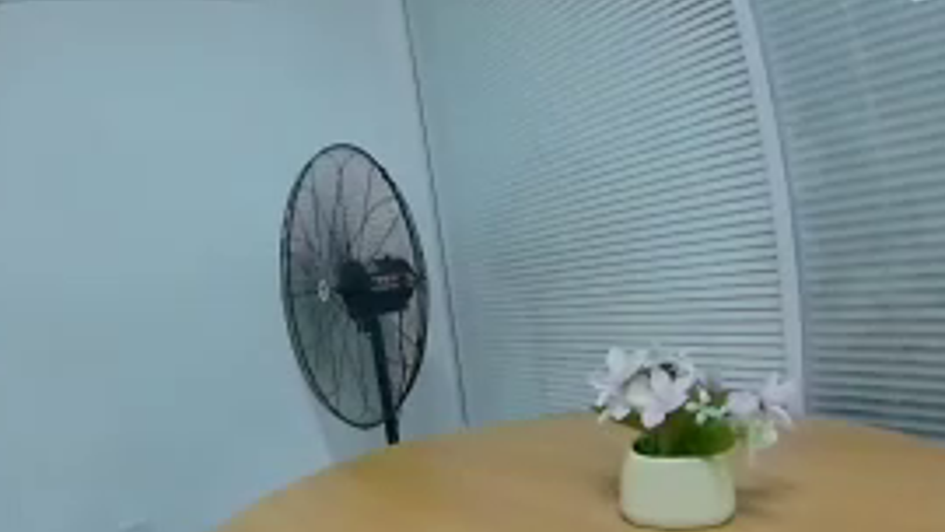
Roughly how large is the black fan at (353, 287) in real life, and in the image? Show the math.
True size ≈ 78.5 cm
Edge pixels: (353, 148), (353, 425)
Apparent size = 425 - 148 = 277 px
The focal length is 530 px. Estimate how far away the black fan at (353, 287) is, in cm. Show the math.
Depth = focal length × true size / apparent size = 530 × 78.5 / 277 = 150.2 cm
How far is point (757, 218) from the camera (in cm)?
84.2
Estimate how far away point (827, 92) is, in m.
0.692
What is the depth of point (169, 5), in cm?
154.7
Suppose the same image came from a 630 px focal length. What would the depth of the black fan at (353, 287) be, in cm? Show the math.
Depth = focal length × true size / apparent size = 630 × 78.5 / 277 = 178.5 cm
